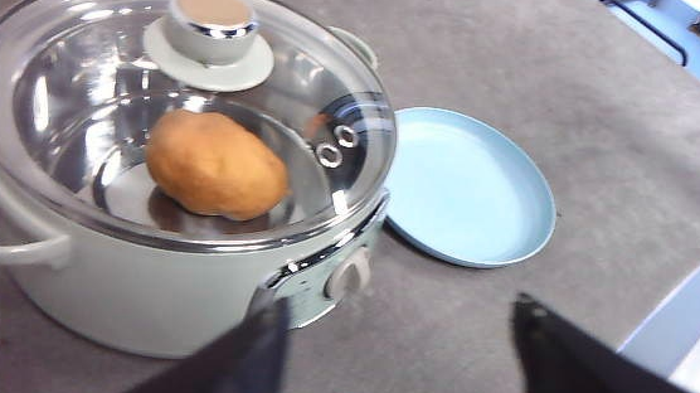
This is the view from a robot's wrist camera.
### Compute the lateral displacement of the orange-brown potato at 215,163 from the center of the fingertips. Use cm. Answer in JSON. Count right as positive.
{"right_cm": -11.7}

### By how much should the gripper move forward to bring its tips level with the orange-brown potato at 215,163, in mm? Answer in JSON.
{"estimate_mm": 227}

